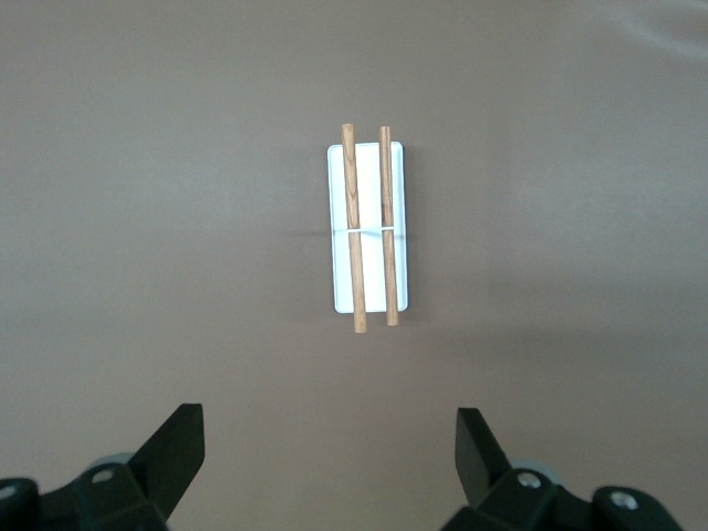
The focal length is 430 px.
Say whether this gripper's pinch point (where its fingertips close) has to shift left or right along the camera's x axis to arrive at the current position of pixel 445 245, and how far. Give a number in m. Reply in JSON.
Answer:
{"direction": "right", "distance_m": 0.137}

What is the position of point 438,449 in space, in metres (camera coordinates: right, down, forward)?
(0.123, 0.272, 0.647)

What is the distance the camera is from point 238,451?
656 millimetres

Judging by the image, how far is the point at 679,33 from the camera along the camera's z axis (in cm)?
58.2

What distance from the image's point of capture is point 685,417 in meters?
0.630

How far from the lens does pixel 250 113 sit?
0.609 meters

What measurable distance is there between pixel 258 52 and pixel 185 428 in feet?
1.945

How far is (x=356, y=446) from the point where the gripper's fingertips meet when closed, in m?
0.527

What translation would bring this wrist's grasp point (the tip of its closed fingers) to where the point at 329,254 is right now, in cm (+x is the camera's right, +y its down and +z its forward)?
(-3.1, -8.4, 46.0)

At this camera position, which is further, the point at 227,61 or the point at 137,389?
the point at 137,389

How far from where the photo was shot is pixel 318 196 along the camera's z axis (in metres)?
0.617

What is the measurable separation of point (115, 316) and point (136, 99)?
1.055 ft

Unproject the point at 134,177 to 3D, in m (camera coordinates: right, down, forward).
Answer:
(-0.326, -0.135, 0.622)

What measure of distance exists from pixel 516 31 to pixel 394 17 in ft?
0.556

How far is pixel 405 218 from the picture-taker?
61.6cm

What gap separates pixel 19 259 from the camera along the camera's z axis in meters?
0.638

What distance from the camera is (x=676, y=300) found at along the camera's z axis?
2.015ft

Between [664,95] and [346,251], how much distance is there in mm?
491

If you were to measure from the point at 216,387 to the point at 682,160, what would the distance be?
29.48 inches

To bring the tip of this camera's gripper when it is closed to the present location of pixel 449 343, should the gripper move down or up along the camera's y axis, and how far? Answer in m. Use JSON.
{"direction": "down", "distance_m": 0.045}

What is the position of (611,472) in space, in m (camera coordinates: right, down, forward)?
(0.383, 0.306, 0.642)

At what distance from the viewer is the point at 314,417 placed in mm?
648

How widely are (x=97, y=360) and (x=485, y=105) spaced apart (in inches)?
26.94

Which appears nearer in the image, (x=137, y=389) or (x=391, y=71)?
(x=391, y=71)
